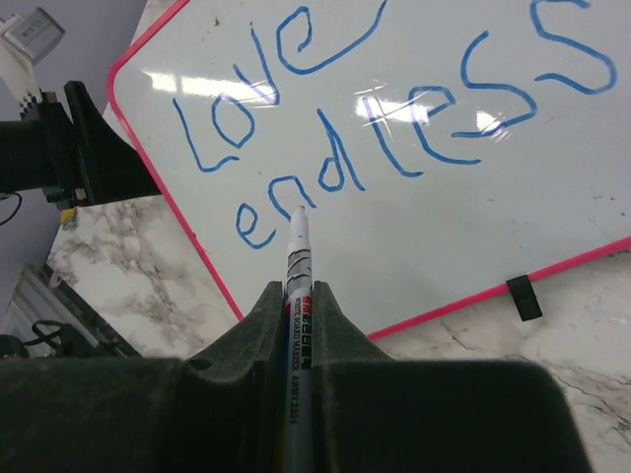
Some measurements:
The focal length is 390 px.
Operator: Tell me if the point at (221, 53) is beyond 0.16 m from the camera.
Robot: yes
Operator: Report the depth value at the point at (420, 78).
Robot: 0.224 m
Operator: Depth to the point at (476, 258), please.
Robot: 0.246 m
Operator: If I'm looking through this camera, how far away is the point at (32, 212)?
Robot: 0.655 m
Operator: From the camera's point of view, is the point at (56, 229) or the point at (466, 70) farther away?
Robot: the point at (56, 229)
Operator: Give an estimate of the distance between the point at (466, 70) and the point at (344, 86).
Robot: 0.072 m
